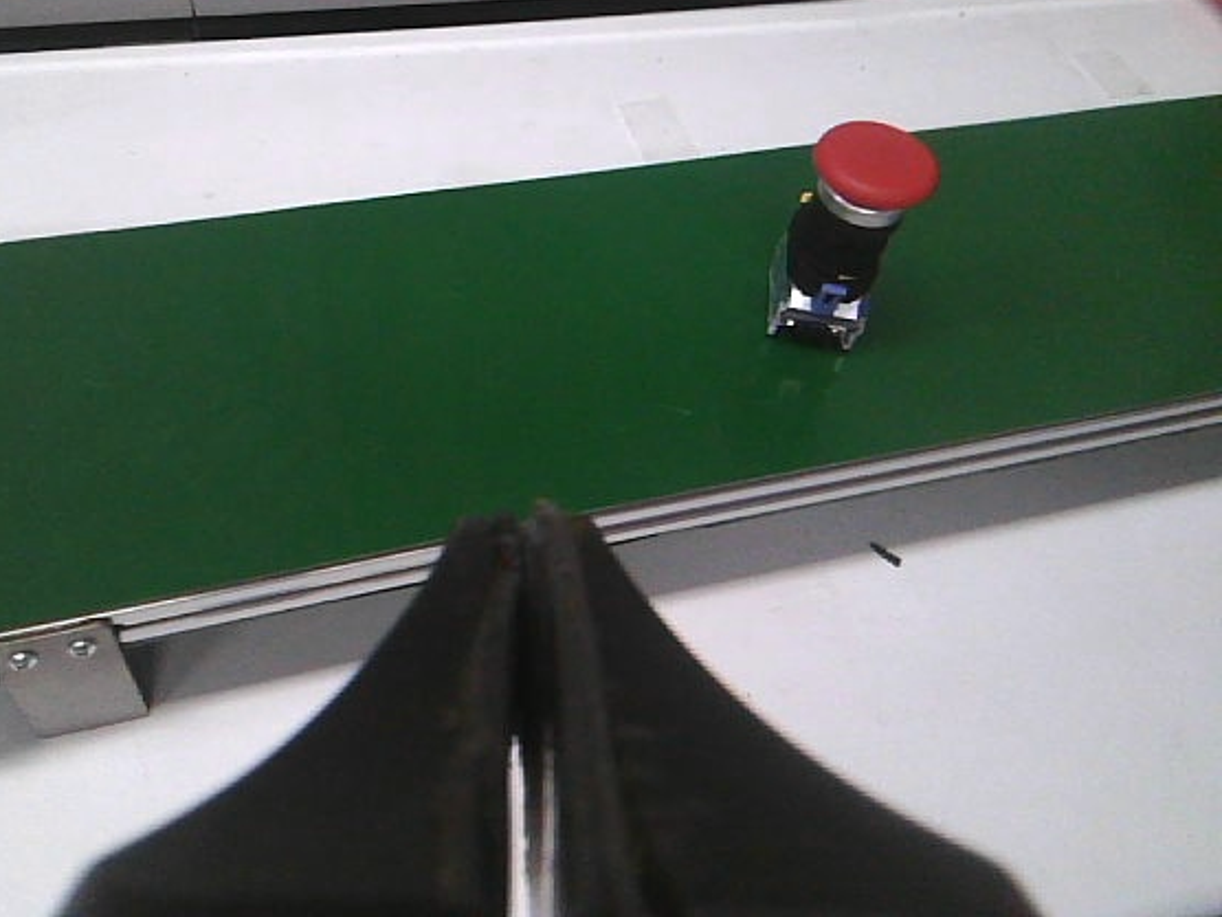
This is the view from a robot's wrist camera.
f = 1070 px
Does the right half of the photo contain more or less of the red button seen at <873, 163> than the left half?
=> more
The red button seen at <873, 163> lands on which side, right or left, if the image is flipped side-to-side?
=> left
